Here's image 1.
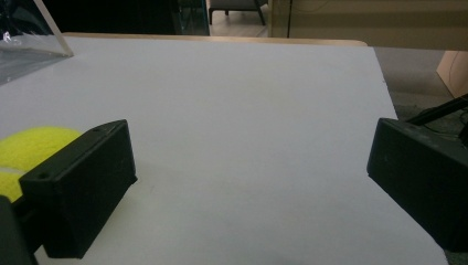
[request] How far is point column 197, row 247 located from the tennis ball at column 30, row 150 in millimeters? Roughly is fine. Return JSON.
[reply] {"result_mm": 104}
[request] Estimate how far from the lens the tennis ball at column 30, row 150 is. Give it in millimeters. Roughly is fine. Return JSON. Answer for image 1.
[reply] {"result_mm": 126}
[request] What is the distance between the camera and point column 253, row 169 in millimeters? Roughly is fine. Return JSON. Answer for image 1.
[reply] {"result_mm": 183}
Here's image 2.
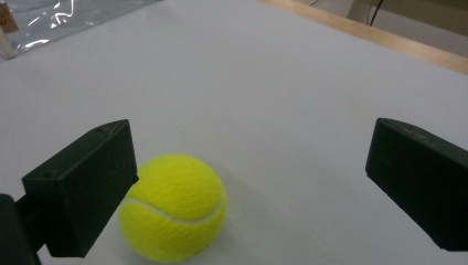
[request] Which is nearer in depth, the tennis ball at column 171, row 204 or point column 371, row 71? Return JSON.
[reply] {"result": "tennis ball at column 171, row 204"}
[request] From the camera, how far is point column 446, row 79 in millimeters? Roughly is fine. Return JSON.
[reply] {"result_mm": 312}
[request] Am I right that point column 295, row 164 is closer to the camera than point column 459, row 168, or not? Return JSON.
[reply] {"result": false}
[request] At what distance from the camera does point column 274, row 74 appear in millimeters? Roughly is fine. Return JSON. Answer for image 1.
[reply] {"result_mm": 318}
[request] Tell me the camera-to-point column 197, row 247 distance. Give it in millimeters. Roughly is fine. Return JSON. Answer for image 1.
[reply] {"result_mm": 137}
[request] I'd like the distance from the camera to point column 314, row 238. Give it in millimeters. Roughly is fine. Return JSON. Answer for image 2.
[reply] {"result_mm": 179}
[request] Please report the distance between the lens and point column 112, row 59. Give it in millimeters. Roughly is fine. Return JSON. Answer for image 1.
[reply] {"result_mm": 415}
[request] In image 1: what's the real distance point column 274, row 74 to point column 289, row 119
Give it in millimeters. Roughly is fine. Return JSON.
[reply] {"result_mm": 107}
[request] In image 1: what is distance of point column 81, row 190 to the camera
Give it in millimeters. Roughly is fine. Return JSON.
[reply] {"result_mm": 62}
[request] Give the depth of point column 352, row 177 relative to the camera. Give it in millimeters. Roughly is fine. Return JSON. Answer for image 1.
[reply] {"result_mm": 170}
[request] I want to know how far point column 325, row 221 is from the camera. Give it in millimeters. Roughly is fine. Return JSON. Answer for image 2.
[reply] {"result_mm": 188}
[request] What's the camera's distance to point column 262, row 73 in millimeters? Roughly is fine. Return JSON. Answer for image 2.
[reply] {"result_mm": 302}
